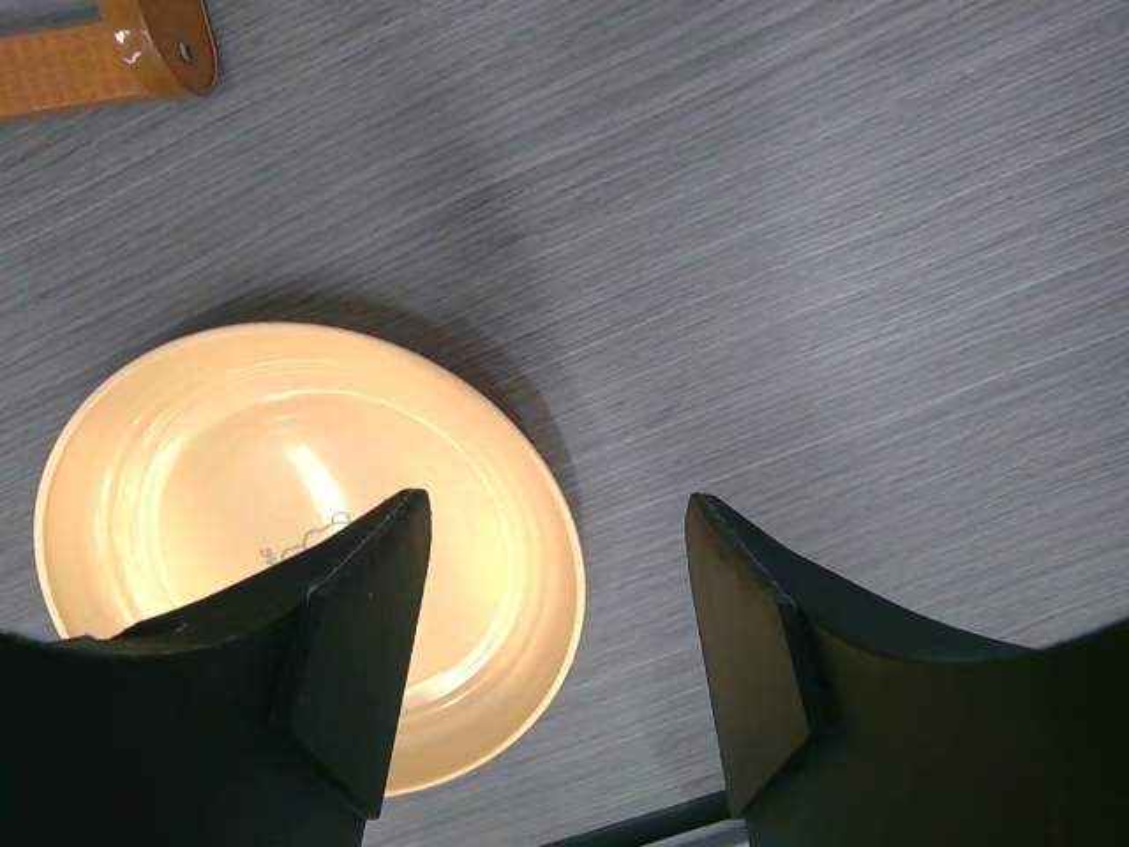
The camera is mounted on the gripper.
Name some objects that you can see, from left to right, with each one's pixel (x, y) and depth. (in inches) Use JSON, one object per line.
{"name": "brown leather strap", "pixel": [140, 48], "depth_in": 7.2}
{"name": "light orange plate", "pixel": [212, 459], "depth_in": 9.6}

